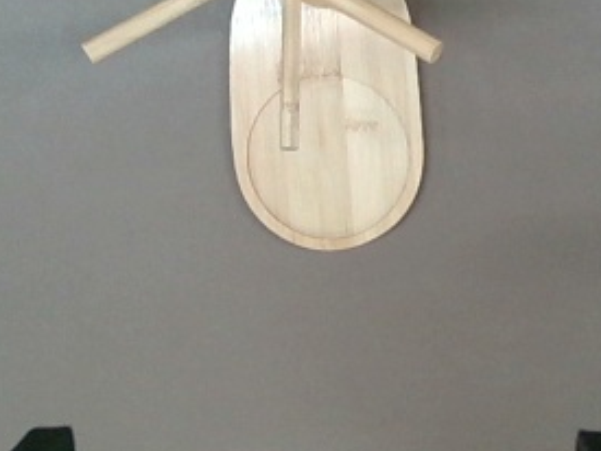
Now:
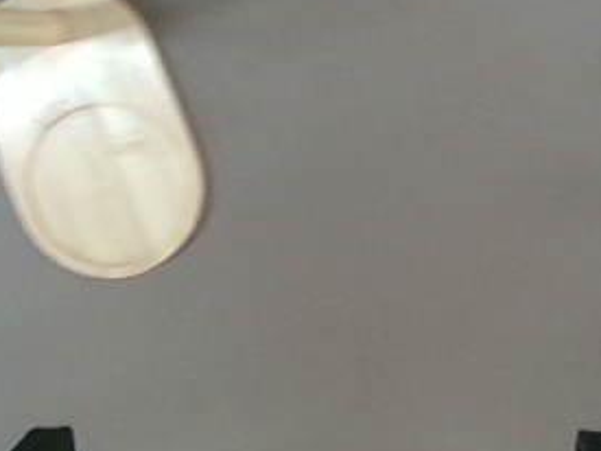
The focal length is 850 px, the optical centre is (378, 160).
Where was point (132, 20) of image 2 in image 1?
[402, 5]
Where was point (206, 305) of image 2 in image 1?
[384, 295]
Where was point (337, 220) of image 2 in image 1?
[535, 247]
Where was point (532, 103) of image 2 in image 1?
out of view
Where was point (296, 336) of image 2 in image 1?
[461, 347]
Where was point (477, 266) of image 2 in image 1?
out of view
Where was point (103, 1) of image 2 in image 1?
out of view
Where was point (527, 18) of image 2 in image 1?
out of view
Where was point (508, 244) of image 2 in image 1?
out of view
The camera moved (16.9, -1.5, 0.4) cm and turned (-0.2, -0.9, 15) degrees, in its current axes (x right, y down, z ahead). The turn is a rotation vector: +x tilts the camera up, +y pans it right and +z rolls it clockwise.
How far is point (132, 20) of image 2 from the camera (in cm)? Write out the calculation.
Same point in image 1: (402, 5)
Lens distortion: small
With the camera's turn undone = (402, 5) rotated by (0.2, 0.9, -15) degrees = (374, -1)
Disparity in x = 374 − 132 = 242 px
Pixels from centre = 374 − 378 = -4 px
Depth = (focal length × move right − pixels from centre × move ahead) / disparity = (850 × 16.9 − (-4) × 0.4) / 242 = (14365 − (-1.6)) / 242 = 14366.6 / 242 = 59.4 cm
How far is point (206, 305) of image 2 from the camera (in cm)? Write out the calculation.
Same point in image 1: (384, 295)
Lens distortion: small
With the camera's turn undone = (384, 295) rotated by (0.2, 0.9, -15) degrees = (432, 284)
Disparity in x = 432 − 206 = 226 px
Pixels from centre = 432 − 378 = 54 px
Depth = (focal length × move right − pixels from centre × move ahead) / disparity = (850 × 16.9 − 54 × 0.4) / 226 = (14365 − 21.6) / 226 = 14343.4 / 226 = 63.5 cm
